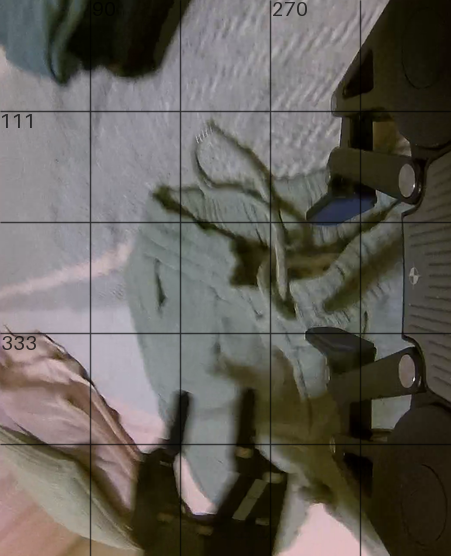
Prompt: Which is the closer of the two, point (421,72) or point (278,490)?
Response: point (421,72)

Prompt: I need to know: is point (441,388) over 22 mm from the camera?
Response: yes

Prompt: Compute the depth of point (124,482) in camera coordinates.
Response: 618 mm

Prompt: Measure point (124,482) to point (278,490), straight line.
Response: 614 mm

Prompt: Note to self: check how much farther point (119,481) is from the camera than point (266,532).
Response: 442 mm

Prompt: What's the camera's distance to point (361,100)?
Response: 67 mm

